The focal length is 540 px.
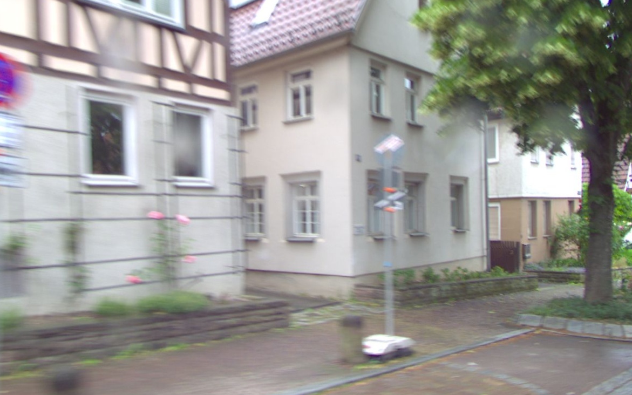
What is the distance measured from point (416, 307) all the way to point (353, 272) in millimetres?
1429

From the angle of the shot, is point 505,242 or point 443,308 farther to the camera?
point 505,242

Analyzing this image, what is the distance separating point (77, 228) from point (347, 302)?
604cm

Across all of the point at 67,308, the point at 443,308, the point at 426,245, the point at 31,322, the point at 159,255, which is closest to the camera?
the point at 31,322

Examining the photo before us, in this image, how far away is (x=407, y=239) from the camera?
13068 millimetres

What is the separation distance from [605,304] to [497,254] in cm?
1048

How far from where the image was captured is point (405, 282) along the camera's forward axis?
1250 centimetres

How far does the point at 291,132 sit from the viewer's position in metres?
12.4

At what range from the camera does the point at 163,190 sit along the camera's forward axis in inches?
303

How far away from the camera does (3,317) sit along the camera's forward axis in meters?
5.21

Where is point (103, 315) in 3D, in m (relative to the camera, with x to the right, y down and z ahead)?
(-2.56, 1.36, 6.12)

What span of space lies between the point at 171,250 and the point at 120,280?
96 centimetres

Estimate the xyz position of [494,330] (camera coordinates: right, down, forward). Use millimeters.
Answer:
(2726, 1990, 8614)

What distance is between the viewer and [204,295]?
7194mm

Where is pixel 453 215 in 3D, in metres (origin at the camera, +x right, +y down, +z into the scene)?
(3.65, 0.49, 15.18)

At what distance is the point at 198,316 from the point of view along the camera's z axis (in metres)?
6.83

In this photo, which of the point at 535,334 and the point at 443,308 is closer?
the point at 535,334

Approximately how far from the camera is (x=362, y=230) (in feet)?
38.0

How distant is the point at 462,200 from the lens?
1592 centimetres

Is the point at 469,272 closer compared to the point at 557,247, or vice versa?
the point at 469,272

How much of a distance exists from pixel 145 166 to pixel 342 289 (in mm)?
5521

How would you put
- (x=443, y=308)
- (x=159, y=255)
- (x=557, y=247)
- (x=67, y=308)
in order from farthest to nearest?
(x=557, y=247) → (x=443, y=308) → (x=159, y=255) → (x=67, y=308)

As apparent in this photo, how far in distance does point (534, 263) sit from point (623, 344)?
1188 cm
